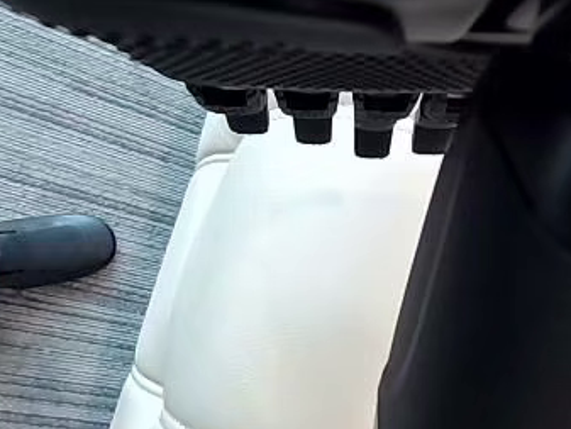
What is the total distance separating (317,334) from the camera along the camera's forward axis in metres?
0.255

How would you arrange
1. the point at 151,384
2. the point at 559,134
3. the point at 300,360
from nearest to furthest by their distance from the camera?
the point at 559,134 → the point at 300,360 → the point at 151,384

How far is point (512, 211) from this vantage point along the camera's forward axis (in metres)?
0.043

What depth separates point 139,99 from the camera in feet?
1.984

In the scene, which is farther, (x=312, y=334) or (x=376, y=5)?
(x=312, y=334)

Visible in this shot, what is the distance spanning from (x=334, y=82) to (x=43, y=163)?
1.851 feet

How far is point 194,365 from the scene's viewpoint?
0.306 meters

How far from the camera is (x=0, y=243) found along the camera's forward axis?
515 mm

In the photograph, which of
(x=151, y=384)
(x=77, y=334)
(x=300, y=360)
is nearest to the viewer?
(x=300, y=360)

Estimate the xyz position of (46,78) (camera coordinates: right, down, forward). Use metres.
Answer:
(-0.250, -0.144, 0.579)

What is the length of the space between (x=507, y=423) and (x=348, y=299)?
21.1cm

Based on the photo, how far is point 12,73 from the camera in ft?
1.871

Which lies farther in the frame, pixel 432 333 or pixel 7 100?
pixel 7 100

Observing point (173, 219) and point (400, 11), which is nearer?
point (400, 11)

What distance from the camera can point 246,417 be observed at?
261mm

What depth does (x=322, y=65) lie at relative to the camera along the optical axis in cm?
6.2

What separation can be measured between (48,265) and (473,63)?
1.765 ft

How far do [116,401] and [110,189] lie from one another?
228 millimetres

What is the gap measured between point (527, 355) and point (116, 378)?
58.9 cm

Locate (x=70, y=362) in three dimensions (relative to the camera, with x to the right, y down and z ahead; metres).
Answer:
(-0.219, 0.153, 0.561)

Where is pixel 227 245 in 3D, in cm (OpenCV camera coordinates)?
(-3.5, 1.9, 31.8)

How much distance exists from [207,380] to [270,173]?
122 mm

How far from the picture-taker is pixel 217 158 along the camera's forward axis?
0.460 metres
